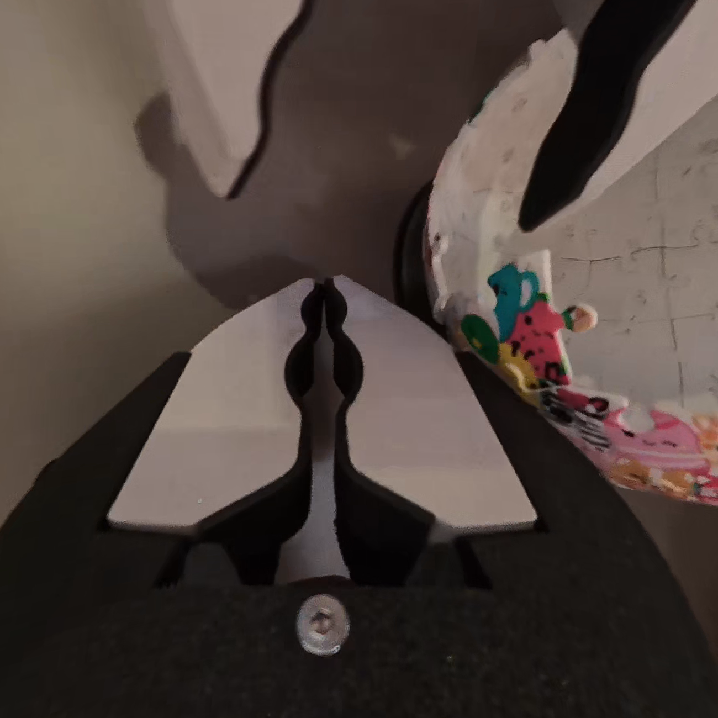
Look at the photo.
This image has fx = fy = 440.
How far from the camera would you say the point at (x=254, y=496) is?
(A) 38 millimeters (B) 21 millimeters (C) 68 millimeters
(C)

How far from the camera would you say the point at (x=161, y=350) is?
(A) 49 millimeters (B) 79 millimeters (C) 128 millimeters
(C)

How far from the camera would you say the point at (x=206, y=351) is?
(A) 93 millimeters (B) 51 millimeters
(A)

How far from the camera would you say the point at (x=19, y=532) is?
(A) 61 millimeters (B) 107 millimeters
(A)

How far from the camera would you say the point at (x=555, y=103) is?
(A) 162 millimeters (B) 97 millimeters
(B)

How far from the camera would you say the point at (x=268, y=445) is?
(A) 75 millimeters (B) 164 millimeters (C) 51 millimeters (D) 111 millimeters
(A)

